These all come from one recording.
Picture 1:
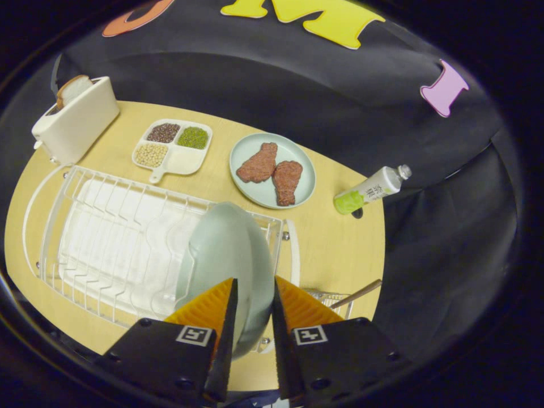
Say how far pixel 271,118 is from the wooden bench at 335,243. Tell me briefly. Best guess: 17.9in.
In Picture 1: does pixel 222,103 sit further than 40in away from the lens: nope
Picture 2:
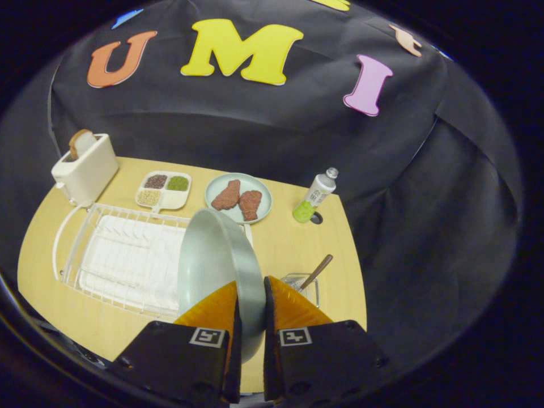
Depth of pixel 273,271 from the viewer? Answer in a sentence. It's about 16.8in away.
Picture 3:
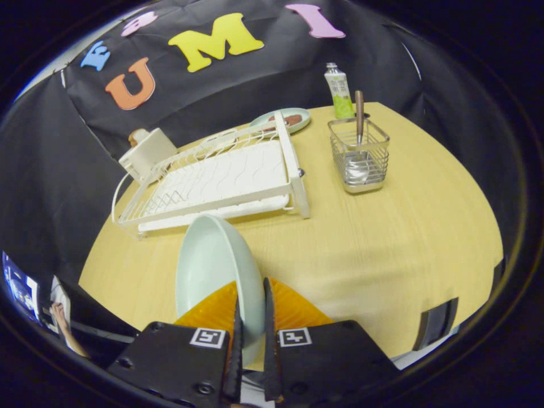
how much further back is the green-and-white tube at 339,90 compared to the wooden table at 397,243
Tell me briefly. Something like 7.1in.
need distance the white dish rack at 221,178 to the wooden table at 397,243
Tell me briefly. Just about 14.7in.
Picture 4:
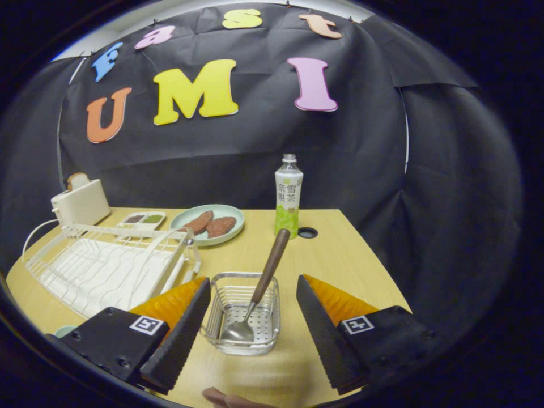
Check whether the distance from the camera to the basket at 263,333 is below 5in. nope
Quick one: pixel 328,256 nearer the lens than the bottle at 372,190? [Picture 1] nope
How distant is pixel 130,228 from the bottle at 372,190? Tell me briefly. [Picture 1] Approximately 18.6in.
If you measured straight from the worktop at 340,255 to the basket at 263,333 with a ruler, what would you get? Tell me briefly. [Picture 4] About 10.0in, straight-line.
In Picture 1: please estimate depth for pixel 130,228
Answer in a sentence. I'd say 9.8in.
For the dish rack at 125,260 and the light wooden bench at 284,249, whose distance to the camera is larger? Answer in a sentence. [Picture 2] The light wooden bench is deeper.
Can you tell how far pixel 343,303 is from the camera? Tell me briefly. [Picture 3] Roughly 6.4in.
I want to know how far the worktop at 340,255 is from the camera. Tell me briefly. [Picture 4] 14.4in or so.
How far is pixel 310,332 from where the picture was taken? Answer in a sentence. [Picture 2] It's 2.5in away.
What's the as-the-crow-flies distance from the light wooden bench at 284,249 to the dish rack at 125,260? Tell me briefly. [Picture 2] Around 16.4in, point to point.
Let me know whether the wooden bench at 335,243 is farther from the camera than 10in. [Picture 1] yep
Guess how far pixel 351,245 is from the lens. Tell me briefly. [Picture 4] 15.8in.
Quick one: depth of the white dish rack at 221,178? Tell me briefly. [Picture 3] Roughly 15.9in.
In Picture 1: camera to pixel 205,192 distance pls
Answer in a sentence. Its depth is about 13.7in.
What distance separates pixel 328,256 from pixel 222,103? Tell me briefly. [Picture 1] approx 22.3in
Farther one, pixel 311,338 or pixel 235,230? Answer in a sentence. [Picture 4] The farther one is pixel 235,230.
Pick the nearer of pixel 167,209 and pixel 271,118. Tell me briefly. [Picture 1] Pixel 167,209, by the look of it.
